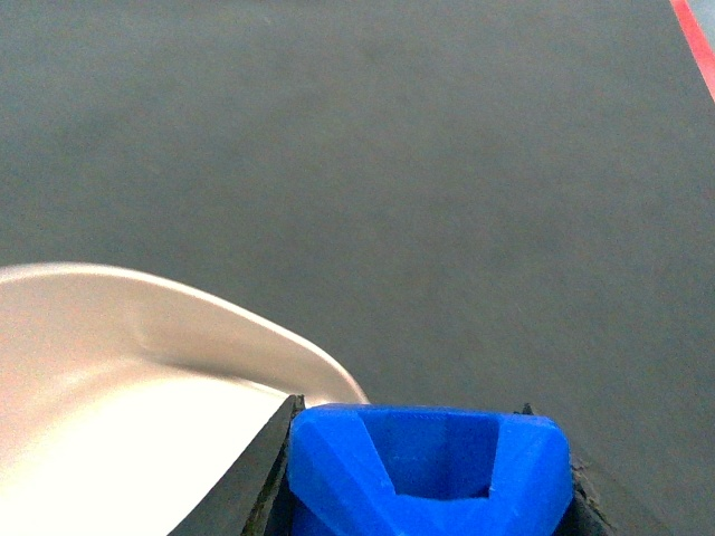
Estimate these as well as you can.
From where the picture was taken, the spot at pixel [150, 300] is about 17.3 cm away.
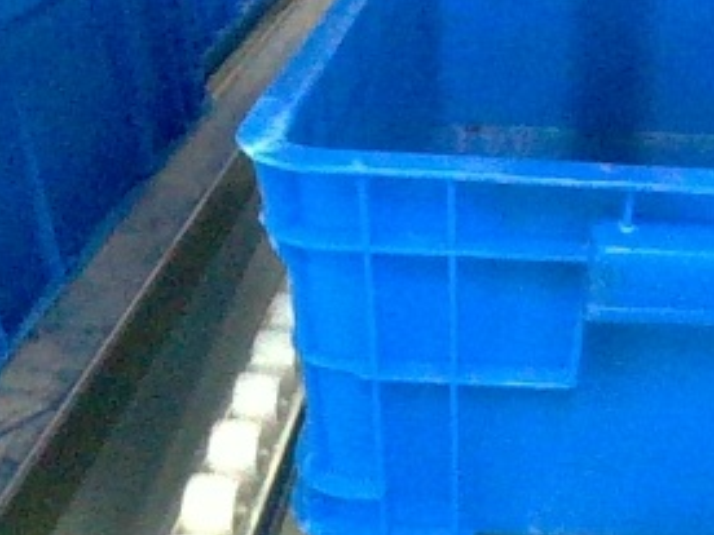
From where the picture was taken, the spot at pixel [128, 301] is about 53.6 cm away.
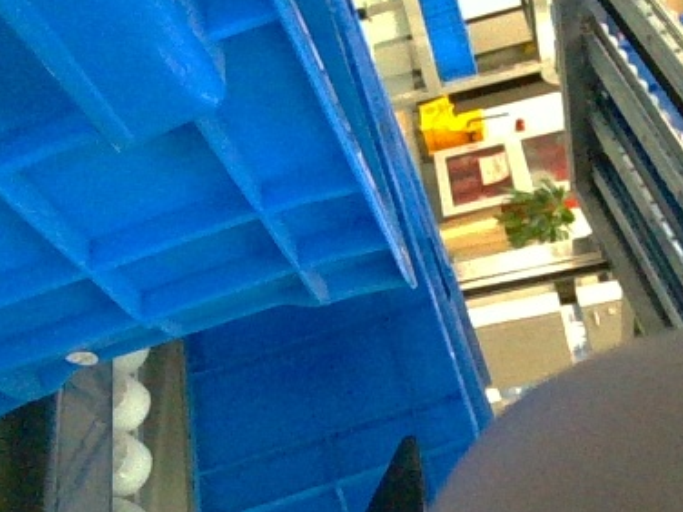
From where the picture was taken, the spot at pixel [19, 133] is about 16.9 cm away.
